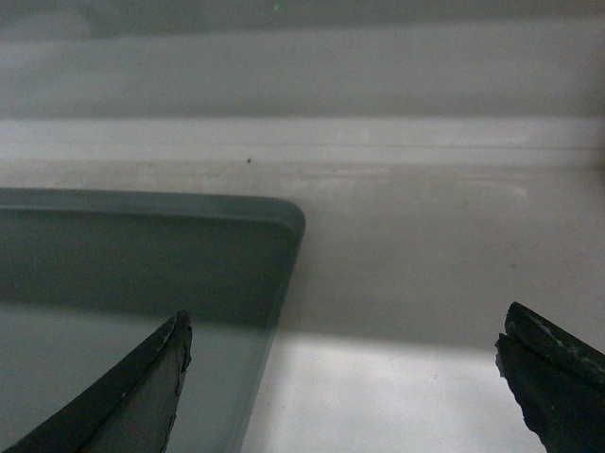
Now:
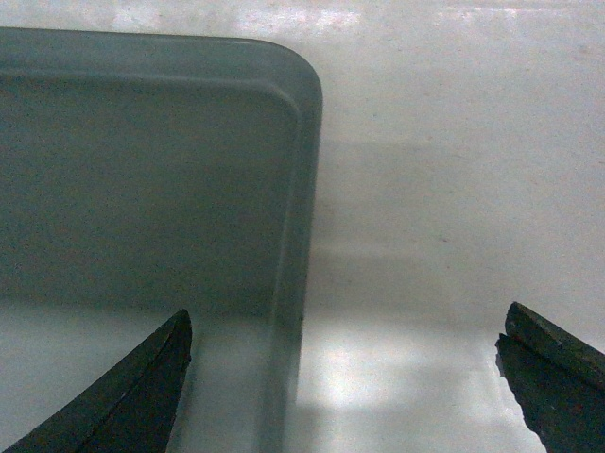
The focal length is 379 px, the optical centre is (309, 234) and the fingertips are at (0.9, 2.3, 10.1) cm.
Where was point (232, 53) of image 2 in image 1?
[261, 204]
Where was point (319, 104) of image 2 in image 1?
[304, 228]
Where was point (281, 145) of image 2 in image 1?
[282, 248]
